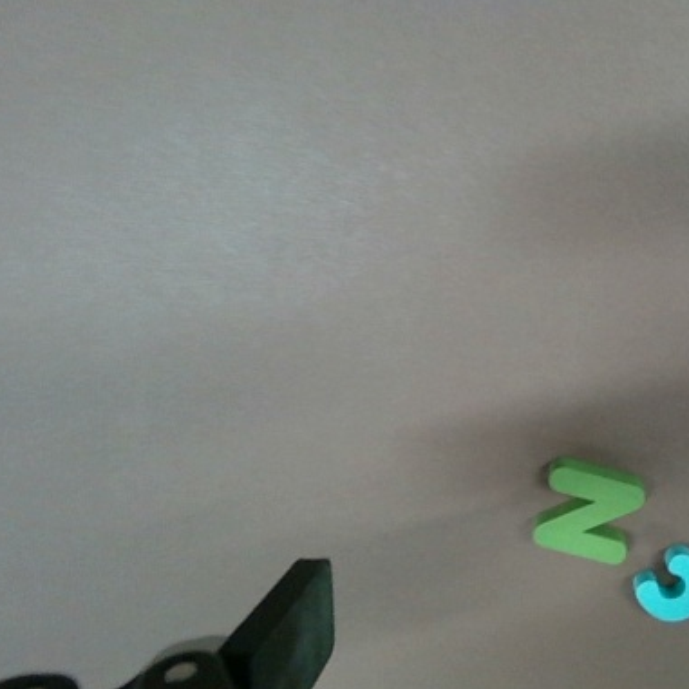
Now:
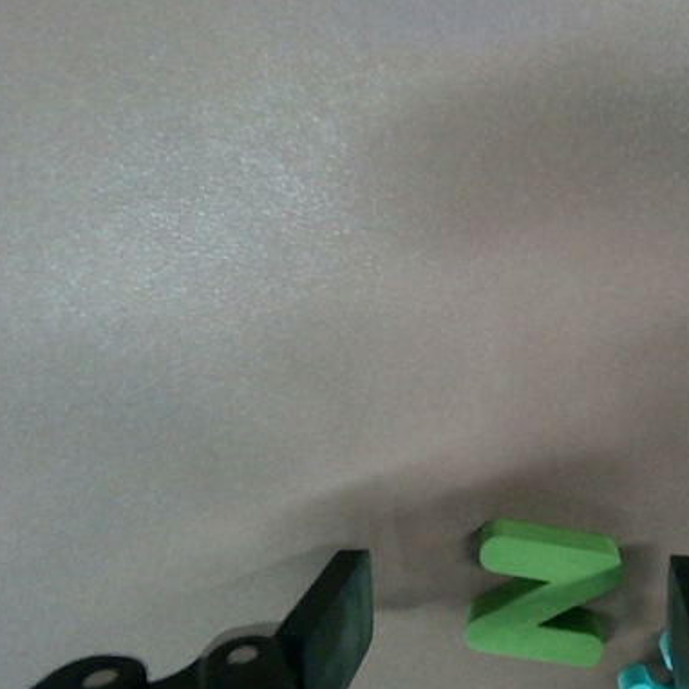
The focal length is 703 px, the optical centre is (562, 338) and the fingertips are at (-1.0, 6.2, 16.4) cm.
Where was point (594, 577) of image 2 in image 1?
[624, 501]
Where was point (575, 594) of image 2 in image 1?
[611, 511]
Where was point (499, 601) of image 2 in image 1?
[559, 512]
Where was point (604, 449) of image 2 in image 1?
[639, 413]
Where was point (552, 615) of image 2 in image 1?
[593, 525]
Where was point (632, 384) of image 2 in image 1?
[663, 367]
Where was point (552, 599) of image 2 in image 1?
[595, 514]
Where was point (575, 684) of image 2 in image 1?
[603, 576]
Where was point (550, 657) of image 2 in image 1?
[588, 554]
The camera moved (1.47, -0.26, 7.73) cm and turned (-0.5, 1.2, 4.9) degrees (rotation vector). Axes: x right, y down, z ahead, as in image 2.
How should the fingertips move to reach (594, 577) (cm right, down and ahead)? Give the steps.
In image 1: (624, 501)
Lens distortion: small
With the camera's turn undone = (624, 501) rotated by (0.5, -1.2, -4.9) degrees = (622, 489)
Disparity in y = 489 - 577 = -88 px
Pixels from centre = 489 - 338 = 151 px
Depth = (focal length * move down - pixels from centre * move ahead) / disparity = (703 * (-0.26) - 151 * 7.73) / (-88) = (-182.78 - 1167.23) / (-88) = -1350.01 / (-88) = 15.3 cm
Right of the camera = (x - centre x) * depth / focal length = (594 - 562) * 15.3 / 703 = 0.7 cm
Down from the camera = (y - centre y) * depth / focal length = (577 - 338) * 15.3 / 703 = 5.2 cm
Offset = (right, down, depth) - fingertips = (0.7, 5.2, 15.3) - (-1.0, 6.2, 16.4) = (1.7, -1.0, -1.1) cm
Between the fingers? maybe
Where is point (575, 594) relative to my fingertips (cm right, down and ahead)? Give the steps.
In image 1: (611, 511)
Lens distortion: small
With the camera's turn undone = (611, 511) rotated by (0.5, -1.2, -4.9) degrees = (610, 500)
Disparity in y = 500 - 594 = -94 px
Pixels from centre = 500 - 338 = 162 px
Depth = (focal length * move down - pixels from centre * move ahead) / disparity = (703 * (-0.26) - 162 * 7.73) / (-94) = (-182.78 - 1252.26) / (-94) = -1435.04 / (-94) = 15.3 cm
Right of the camera = (x - centre x) * depth / focal length = (575 - 562) * 15.3 / 703 = 0.3 cm
Down from the camera = (y - centre y) * depth / focal length = (594 - 338) * 15.3 / 703 = 5.6 cm
Offset = (right, down, depth) - fingertips = (0.3, 5.6, 15.3) - (-1.0, 6.2, 16.4) = (1.3, -0.6, -1.1) cm
Between the fingers? yes
